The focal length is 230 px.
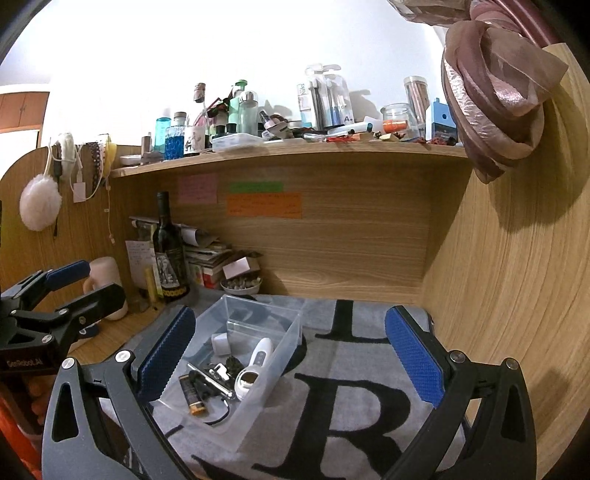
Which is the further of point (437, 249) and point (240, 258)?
point (240, 258)

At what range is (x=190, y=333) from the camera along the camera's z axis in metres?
0.099

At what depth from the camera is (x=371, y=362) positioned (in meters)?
0.340

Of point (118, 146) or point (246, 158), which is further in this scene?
point (118, 146)

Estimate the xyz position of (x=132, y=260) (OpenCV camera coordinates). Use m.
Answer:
(-0.441, 0.043, 0.539)

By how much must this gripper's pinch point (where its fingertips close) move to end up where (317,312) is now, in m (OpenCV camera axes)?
(0.064, 0.115, 0.371)

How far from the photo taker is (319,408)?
25.6 centimetres

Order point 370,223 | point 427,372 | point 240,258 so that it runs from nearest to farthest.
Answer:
point 427,372 < point 370,223 < point 240,258

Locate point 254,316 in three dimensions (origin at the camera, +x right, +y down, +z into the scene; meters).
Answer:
(-0.066, 0.137, 0.421)

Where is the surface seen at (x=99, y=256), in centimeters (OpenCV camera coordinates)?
(-48.3, 2.9, 43.6)

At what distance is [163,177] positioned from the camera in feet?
2.094

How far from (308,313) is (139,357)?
0.459m

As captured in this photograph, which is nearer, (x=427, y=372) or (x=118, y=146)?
(x=427, y=372)

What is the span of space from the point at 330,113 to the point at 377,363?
506mm

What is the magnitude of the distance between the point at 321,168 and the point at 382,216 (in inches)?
7.17

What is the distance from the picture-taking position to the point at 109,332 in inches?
15.13

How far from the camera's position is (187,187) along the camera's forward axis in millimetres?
623

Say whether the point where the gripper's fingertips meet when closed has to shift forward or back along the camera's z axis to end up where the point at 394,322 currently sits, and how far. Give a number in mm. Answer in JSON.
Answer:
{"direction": "back", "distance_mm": 31}

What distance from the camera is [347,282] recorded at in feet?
1.863

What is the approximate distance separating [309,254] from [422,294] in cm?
30.8

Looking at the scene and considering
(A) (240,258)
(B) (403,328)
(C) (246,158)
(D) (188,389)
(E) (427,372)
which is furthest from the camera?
(A) (240,258)

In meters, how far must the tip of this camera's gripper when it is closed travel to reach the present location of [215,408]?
0.250

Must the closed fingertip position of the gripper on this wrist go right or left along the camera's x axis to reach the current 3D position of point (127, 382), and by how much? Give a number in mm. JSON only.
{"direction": "left", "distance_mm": 53}

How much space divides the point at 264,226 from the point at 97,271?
0.443 meters

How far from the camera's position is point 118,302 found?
0.389ft

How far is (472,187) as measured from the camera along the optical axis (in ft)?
0.836

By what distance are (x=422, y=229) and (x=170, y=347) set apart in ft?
1.803
